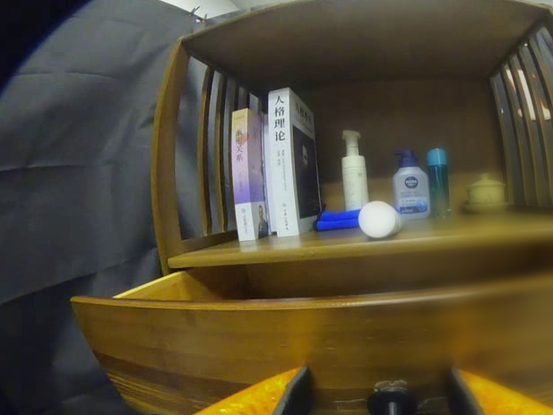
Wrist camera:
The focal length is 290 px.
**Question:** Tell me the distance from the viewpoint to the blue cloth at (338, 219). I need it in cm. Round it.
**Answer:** Around 47 cm

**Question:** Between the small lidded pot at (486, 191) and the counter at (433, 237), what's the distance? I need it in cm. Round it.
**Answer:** Around 29 cm

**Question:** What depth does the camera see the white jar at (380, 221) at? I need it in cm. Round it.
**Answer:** Around 27 cm

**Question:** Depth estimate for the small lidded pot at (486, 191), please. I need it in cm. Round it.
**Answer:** Around 43 cm

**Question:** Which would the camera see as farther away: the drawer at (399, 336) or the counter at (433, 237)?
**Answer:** The counter

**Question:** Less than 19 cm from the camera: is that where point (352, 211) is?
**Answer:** No

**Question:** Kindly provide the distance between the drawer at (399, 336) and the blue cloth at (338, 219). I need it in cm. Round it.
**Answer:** Around 35 cm

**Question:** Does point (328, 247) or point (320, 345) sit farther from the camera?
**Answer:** Point (328, 247)

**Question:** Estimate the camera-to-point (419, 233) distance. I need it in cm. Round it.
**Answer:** Around 29 cm

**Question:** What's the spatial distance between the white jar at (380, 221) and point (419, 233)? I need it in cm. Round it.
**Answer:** Around 6 cm

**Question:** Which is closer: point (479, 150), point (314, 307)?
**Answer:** Point (314, 307)

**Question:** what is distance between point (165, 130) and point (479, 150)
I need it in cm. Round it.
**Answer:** Around 61 cm

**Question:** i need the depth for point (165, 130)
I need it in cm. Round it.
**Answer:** Around 38 cm

